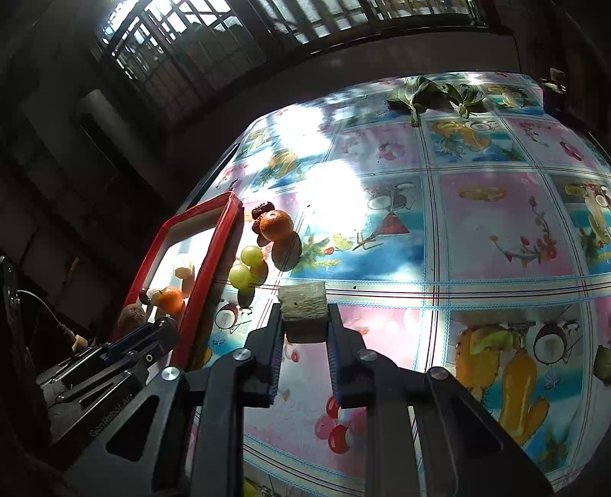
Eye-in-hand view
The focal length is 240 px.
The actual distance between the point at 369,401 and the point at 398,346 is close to 9.2 cm.
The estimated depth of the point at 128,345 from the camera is 13.4 cm.
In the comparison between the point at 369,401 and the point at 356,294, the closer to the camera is the point at 369,401.
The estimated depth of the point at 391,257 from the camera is 18.9 cm.
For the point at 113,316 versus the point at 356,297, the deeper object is the point at 113,316.
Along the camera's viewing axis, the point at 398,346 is 14.4 cm out.
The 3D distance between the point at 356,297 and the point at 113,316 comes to 205.5 cm.
